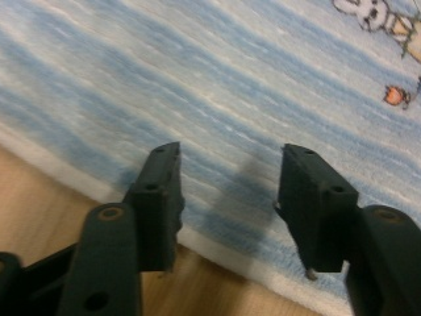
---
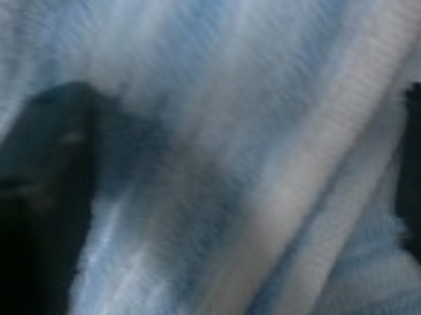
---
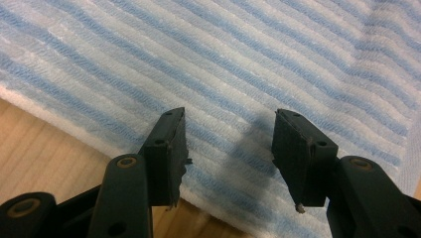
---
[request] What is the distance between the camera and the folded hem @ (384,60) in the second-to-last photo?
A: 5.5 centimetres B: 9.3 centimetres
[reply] B
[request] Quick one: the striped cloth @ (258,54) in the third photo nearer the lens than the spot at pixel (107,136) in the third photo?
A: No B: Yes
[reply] A
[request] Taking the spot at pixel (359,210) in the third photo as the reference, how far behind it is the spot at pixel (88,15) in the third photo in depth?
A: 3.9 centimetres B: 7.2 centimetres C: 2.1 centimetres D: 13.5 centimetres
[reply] B
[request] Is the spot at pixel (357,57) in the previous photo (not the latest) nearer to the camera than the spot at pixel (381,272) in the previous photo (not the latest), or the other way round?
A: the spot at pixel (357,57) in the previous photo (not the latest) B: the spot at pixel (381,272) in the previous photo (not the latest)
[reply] A
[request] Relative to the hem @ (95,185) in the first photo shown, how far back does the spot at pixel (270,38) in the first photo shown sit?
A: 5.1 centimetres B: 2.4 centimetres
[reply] B
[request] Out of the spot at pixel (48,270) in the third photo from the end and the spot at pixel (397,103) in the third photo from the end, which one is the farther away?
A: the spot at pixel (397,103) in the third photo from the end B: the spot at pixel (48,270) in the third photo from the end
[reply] A
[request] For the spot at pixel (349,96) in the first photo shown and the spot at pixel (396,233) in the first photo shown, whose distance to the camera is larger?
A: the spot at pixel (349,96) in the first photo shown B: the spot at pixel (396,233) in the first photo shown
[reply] A
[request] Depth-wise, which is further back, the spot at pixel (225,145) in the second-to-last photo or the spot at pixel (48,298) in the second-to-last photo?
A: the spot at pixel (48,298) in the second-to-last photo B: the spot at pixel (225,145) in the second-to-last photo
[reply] B
